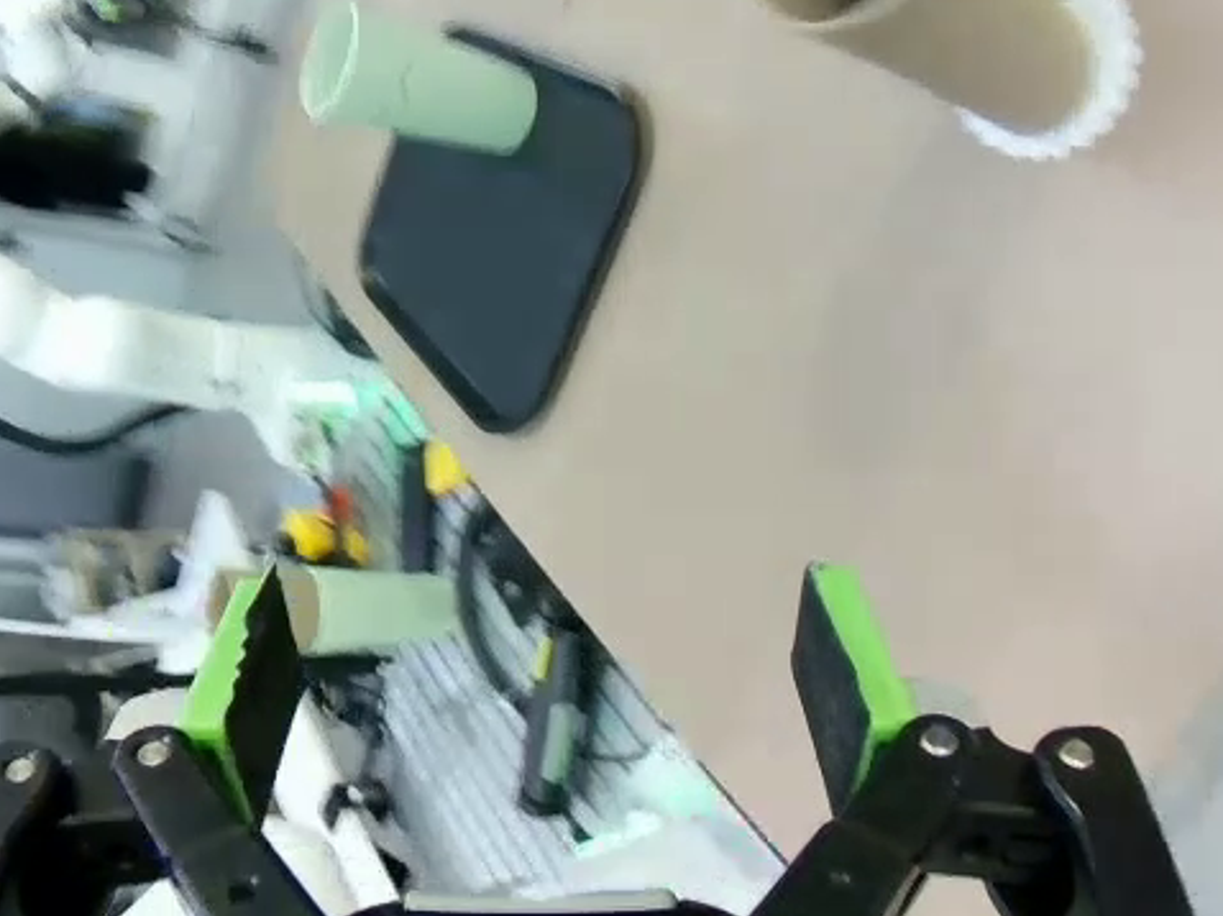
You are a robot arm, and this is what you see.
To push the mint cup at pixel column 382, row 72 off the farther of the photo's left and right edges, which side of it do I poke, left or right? left
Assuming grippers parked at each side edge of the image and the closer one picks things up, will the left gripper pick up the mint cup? yes
